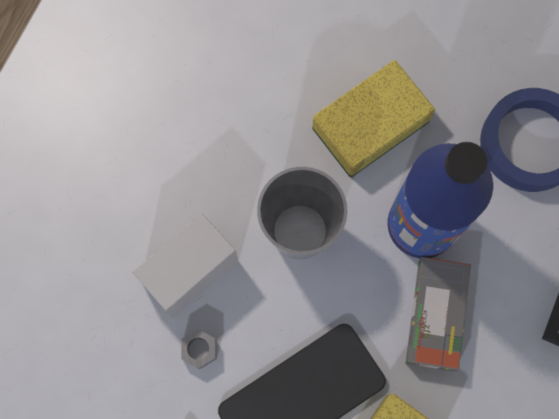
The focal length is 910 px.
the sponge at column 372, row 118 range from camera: 35.0 in
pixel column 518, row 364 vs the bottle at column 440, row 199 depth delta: 5.7 in
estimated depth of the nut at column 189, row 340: 33.8 in
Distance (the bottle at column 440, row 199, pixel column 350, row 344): 8.1 in
